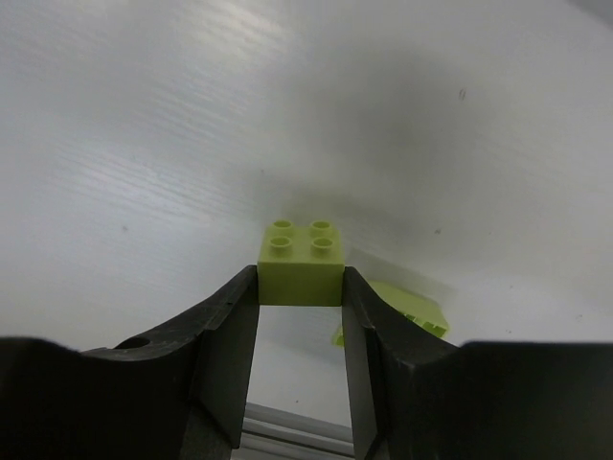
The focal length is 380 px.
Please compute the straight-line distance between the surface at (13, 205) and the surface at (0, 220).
1.1 centimeters

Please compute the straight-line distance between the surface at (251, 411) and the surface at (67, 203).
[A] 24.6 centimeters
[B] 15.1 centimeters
[B] 15.1 centimeters

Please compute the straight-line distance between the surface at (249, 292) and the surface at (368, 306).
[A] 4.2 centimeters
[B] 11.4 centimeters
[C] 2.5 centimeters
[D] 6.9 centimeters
[A] 4.2 centimeters

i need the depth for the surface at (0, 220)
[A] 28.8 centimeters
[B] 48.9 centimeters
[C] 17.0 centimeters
[C] 17.0 centimeters

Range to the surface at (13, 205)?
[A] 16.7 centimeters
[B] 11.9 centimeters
[A] 16.7 centimeters

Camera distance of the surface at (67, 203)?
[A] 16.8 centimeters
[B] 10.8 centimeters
[A] 16.8 centimeters

